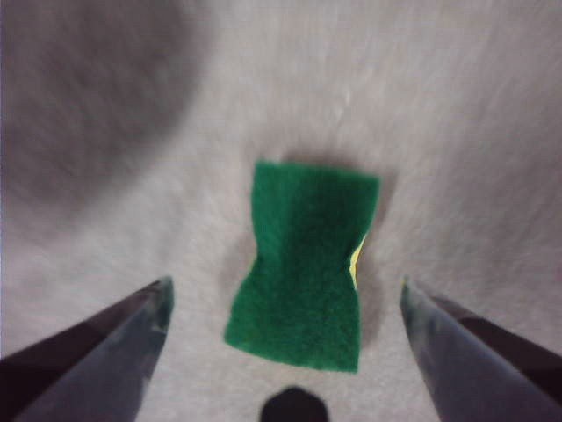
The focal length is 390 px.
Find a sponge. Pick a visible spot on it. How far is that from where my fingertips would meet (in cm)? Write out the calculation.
Where the fingertips would meet: pixel (287, 286), depth ≈ 13.4 cm
Sponge: pixel (304, 265), depth ≈ 19.8 cm
Ahead = object depth - fingertip depth = 19.8 - 13.4 = 6.4 cm
Right of the fingertips ≈ 0.8 cm
Down from the fingertips ≈ 0.2 cm
Total distance = sqrt(ahead^2 + right^2 + down^2) = sqrt(6.4^2 + 0.8^2 + 0.2^2) = 6.5 cm
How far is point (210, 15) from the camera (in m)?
0.271
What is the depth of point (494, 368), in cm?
8.5
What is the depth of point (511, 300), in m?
0.216
